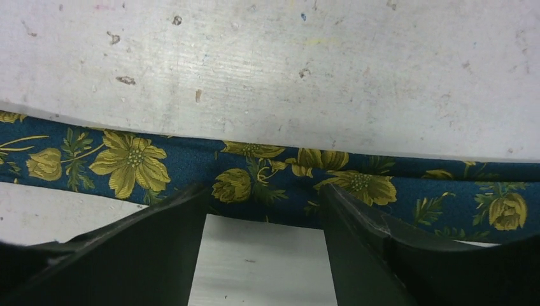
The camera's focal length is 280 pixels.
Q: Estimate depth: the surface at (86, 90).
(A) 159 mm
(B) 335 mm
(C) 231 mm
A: A
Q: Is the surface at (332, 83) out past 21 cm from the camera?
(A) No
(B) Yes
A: A
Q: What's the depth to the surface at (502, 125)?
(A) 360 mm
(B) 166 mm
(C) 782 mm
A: B
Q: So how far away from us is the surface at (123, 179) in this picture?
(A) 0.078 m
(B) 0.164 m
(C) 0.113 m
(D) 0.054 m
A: B
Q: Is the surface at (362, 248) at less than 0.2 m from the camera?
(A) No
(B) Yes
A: B
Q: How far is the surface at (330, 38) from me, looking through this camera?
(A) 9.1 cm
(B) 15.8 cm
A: B
